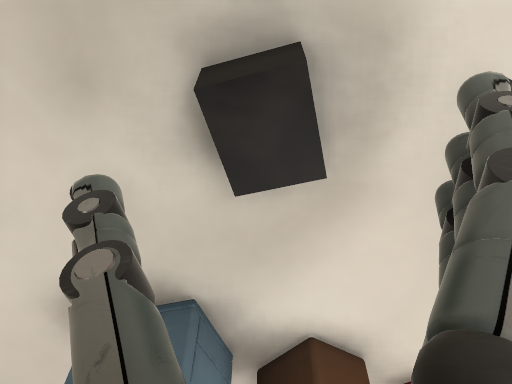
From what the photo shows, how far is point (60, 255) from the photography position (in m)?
0.210

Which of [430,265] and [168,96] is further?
[430,265]

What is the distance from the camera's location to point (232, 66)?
0.429 ft

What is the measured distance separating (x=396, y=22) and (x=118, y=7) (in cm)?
10.2

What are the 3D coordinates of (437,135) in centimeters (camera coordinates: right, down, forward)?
(8.2, -2.5, 15.8)

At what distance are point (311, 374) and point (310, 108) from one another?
19.5 cm

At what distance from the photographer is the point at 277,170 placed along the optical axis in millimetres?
143

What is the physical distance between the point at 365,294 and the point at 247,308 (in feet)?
0.263

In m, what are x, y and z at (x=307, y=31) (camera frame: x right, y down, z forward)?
(0.019, -0.060, 0.131)

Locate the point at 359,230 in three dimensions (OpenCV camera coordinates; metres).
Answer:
(0.058, 0.021, 0.195)

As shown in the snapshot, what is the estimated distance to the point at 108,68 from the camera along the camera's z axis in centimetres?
14.0

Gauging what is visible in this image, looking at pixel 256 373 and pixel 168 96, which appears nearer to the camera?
pixel 168 96

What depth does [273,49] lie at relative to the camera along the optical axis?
134 millimetres

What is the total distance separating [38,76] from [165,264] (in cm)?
12.1

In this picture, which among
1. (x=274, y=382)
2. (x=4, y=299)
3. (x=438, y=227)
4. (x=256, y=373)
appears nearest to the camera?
(x=438, y=227)

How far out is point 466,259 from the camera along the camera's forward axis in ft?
0.172

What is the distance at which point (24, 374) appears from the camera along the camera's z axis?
30.6cm

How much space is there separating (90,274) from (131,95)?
90mm

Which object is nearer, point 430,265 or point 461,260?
point 461,260

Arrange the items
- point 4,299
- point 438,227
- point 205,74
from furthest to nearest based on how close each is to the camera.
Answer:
point 4,299
point 438,227
point 205,74

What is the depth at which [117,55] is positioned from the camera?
0.137 meters

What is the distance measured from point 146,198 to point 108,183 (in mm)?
62

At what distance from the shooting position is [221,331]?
0.260 meters
